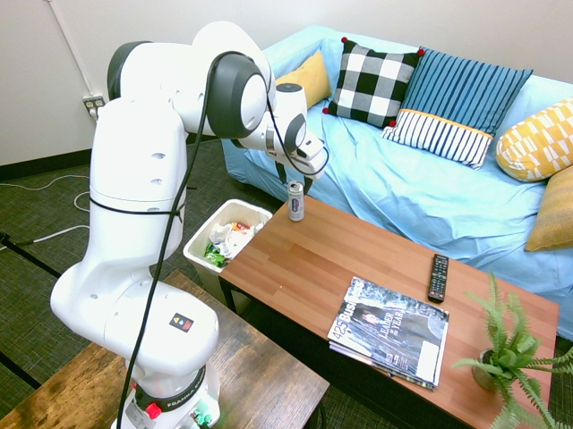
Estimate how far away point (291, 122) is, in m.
0.81
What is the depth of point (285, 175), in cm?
111.4
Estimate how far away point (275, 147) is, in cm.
83.1
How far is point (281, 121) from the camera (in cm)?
81.3
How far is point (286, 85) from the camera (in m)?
0.85
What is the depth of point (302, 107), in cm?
86.3
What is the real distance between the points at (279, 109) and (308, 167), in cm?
20.6
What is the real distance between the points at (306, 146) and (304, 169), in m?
0.08
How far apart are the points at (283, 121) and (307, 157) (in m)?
0.15
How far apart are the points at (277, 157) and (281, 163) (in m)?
0.02
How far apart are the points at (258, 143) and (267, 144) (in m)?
0.02
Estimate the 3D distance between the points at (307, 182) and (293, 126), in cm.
25.7
